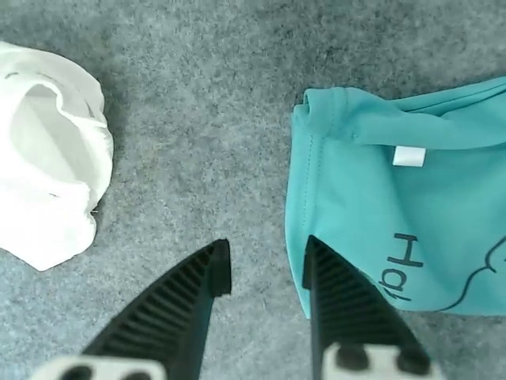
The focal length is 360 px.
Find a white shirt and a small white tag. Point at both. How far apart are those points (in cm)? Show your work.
White shirt: pixel (43, 182), depth ≈ 18.3 cm
Small white tag: pixel (409, 157), depth ≈ 19.2 cm
Offset in the image plane ≈ 19.1 cm
Depth offset = 19.2 - 18.3 = 0.9 cm
Straight-line distance = √(offset in the image plane² + depth offset²) = √(19.1² + 0.9²) = 19.1 cm
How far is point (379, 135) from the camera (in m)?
0.186
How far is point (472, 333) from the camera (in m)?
0.230
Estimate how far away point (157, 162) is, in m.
0.214
